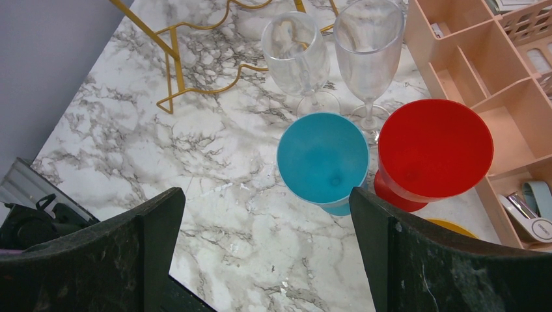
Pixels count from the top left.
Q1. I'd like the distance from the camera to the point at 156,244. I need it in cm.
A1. 11.5

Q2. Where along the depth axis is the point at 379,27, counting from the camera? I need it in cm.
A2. 23.3

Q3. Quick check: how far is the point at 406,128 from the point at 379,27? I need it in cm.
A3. 8.8

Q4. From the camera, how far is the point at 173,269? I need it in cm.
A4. 44.1

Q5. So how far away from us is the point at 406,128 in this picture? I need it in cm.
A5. 24.3

